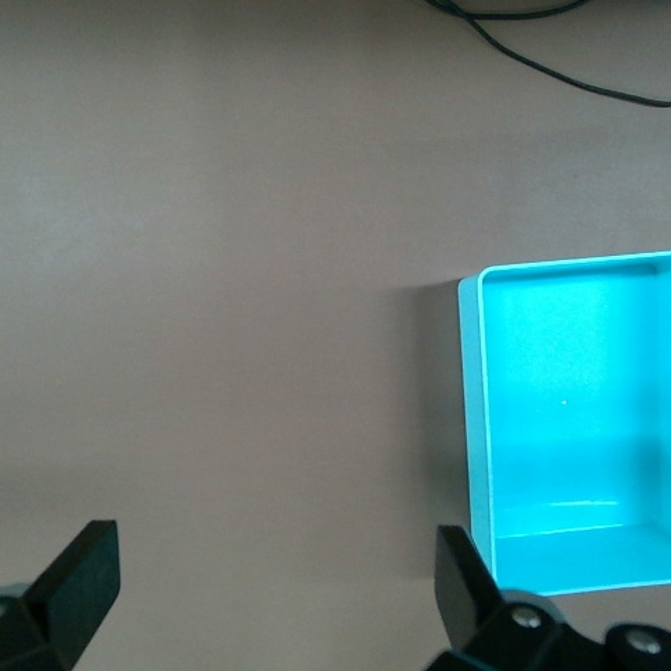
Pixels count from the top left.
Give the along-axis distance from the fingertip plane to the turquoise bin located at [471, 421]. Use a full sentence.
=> Depth-wise, along the approach, the turquoise bin located at [471, 421] lies in front of the fingers by 15.5 in.
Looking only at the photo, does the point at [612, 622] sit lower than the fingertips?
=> Yes.
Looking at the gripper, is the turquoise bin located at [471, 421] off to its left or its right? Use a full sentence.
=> The turquoise bin located at [471, 421] lies to the gripper's right.
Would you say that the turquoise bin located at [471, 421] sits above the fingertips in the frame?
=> Yes.
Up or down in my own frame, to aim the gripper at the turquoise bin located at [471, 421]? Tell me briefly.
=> Go down.
